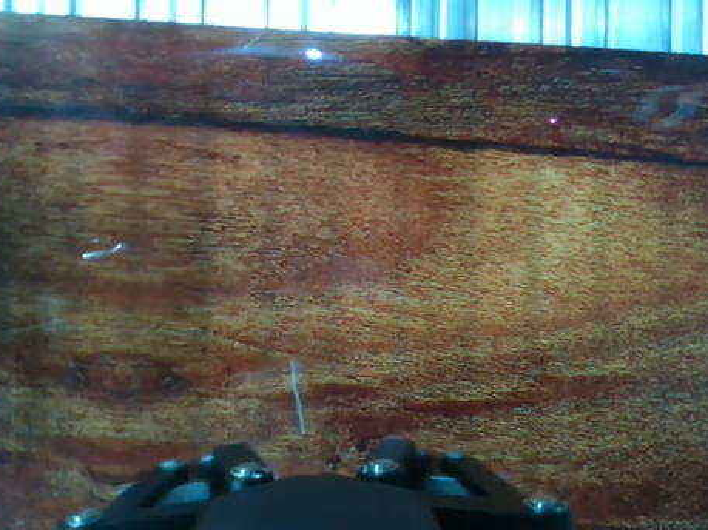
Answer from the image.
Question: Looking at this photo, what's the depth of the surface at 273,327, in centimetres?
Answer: 41.8 centimetres, roughly.

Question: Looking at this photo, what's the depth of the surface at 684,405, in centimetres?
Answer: 42.8 centimetres, roughly.

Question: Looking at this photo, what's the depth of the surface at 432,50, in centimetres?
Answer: 42.1 centimetres, roughly.

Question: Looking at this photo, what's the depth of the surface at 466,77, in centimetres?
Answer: 42.1 centimetres, roughly.

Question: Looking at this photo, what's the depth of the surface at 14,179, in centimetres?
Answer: 41.2 centimetres, roughly.

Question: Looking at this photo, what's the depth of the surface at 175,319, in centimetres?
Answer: 41.6 centimetres, roughly.

